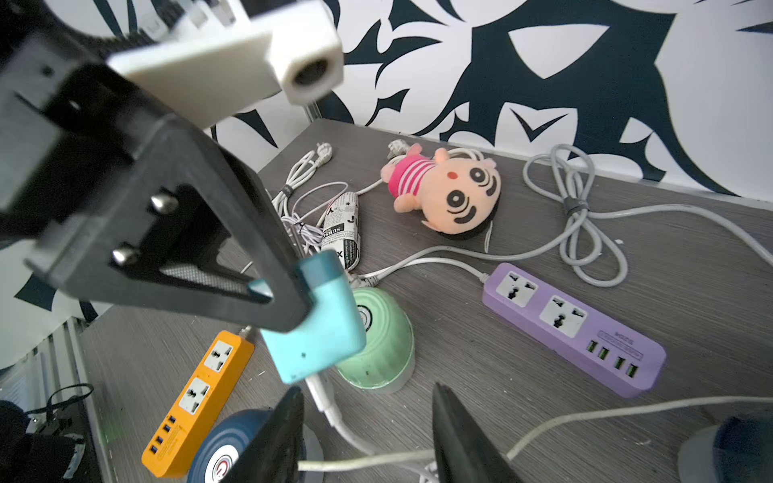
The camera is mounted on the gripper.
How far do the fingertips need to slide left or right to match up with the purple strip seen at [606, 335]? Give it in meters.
right: 0.226 m
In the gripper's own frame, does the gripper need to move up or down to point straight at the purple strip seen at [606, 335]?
down
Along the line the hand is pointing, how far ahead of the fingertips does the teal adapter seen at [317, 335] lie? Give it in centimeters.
2.2 cm
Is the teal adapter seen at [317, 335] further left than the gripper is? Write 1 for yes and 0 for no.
1
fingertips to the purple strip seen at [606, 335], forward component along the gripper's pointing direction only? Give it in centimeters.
13.7 cm
